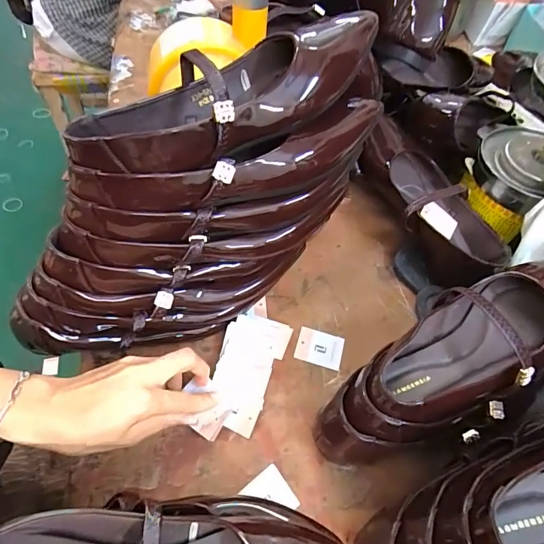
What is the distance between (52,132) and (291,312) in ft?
5.355

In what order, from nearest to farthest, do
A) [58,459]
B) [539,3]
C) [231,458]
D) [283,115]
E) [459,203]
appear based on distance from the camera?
[283,115] < [231,458] < [58,459] < [459,203] < [539,3]

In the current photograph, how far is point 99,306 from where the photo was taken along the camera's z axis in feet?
1.129

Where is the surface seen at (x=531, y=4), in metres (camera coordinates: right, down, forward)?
(0.535, -0.551, 0.788)

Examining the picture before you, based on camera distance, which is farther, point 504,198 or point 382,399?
point 504,198

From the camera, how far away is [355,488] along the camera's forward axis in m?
0.360

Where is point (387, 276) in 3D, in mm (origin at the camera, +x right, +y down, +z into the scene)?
(146, 5, 495)

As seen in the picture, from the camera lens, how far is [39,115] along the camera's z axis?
1652 millimetres

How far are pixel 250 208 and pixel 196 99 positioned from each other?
0.347 ft

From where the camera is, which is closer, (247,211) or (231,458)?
(247,211)

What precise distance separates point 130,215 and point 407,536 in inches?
12.47

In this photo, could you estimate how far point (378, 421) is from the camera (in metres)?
0.325

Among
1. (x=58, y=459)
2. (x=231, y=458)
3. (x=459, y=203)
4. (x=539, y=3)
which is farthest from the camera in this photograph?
(x=539, y=3)

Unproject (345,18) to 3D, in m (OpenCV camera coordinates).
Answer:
(0.059, -0.204, 0.306)

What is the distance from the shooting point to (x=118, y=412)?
0.987 feet

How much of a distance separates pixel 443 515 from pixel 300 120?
0.995ft

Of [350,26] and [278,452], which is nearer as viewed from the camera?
[350,26]

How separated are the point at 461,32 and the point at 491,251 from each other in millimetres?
665

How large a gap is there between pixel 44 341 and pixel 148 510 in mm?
198

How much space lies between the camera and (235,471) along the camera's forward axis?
35.8cm

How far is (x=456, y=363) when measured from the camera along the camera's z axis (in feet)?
1.161

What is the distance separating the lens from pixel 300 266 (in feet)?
1.612

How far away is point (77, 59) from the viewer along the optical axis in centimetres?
100.4
